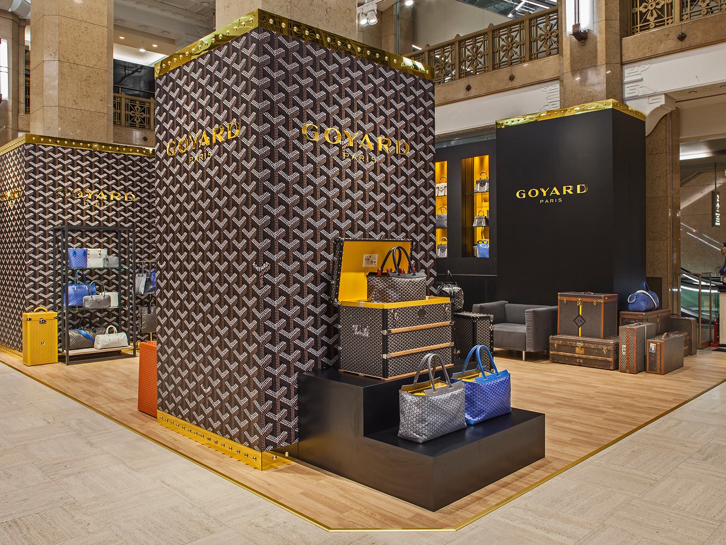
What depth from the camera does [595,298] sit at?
7.41 metres

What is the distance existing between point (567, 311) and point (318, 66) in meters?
5.22

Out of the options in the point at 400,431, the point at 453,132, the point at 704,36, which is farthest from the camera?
the point at 453,132

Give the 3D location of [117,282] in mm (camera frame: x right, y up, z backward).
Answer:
(-3722, -159, -8872)

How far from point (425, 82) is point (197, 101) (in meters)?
1.81

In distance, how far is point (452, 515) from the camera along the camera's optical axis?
2.97 metres

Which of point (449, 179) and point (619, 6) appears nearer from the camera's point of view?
point (619, 6)

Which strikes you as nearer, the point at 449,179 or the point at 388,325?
the point at 388,325

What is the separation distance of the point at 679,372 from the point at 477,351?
15.2ft

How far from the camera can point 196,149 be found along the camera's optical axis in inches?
168

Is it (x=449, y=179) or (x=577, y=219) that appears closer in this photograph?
(x=577, y=219)

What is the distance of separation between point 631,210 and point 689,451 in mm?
5201

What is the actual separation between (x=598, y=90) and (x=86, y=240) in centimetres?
787

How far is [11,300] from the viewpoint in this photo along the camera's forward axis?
8.71 m

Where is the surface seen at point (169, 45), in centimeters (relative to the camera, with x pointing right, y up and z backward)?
(-600, 701, -1807)

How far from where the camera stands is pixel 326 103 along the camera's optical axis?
13.2 feet

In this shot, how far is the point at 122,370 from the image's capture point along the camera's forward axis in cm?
728

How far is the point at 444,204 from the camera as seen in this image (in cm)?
1158

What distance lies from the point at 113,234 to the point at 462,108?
21.8 ft

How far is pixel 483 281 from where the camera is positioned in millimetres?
10685

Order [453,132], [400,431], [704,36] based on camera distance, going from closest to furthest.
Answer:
1. [400,431]
2. [704,36]
3. [453,132]

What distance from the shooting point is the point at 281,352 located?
12.5 ft

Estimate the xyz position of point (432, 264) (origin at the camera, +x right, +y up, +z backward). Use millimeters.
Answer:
(569, 66, -4749)
